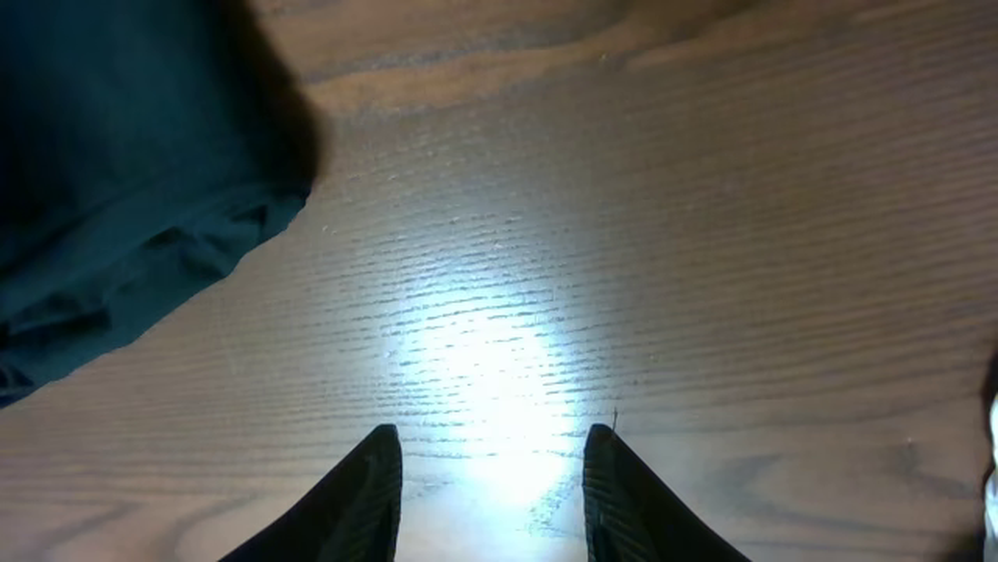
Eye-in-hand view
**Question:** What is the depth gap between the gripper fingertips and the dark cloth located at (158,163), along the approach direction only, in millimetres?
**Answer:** 111mm in the pointing direction.

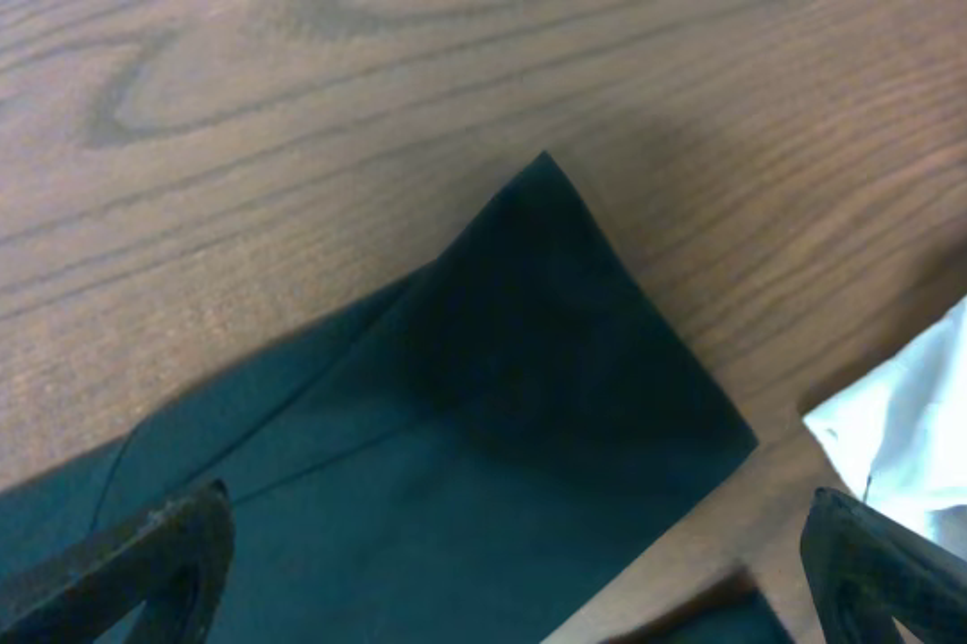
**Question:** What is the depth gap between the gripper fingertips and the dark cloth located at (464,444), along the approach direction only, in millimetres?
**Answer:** 77mm in the pointing direction.

